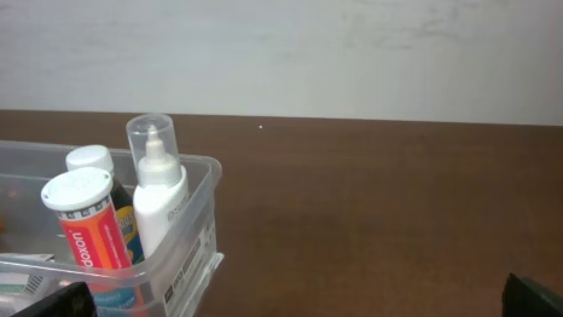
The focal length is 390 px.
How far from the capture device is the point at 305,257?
1.160 ft

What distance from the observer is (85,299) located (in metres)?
0.086

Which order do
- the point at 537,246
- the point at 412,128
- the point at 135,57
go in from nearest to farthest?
1. the point at 537,246
2. the point at 412,128
3. the point at 135,57

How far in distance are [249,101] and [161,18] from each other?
0.183 m

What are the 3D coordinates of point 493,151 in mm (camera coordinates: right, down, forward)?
(286, -9, 525)

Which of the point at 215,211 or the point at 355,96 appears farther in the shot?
the point at 355,96

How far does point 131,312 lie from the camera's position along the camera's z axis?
0.228m

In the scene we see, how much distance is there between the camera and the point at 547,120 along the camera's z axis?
59.9 centimetres

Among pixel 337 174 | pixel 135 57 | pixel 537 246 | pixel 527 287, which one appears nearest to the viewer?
pixel 527 287

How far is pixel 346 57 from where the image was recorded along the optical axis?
592mm

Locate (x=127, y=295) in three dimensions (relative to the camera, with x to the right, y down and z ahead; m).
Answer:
(-0.086, 0.077, 0.218)

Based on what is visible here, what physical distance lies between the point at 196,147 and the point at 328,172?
0.194m

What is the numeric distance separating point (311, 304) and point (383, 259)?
3.27 inches

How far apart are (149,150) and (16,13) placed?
535 millimetres

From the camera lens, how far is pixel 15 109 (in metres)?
0.696

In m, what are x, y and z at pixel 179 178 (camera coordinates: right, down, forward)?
(-0.074, 0.014, 0.283)

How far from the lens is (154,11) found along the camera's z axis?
59.4 centimetres

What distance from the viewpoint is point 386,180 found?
464 mm

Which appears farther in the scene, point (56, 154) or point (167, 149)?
point (56, 154)

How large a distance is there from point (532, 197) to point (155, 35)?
0.559 meters

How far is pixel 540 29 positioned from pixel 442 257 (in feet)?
1.294

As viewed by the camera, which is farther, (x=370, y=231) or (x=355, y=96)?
(x=355, y=96)

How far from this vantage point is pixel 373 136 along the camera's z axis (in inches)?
22.59
